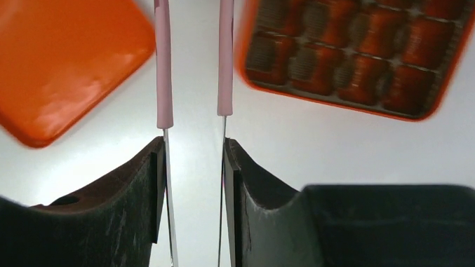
- If the flat orange lid at 24,31 were pushed a little toward the right edge of the frame, would it get farther from the centre?
- no
- Which half, bottom or top, does the flat orange lid at 24,31 occupy after the frame is given a three-quarter turn anticlockwise?
- top
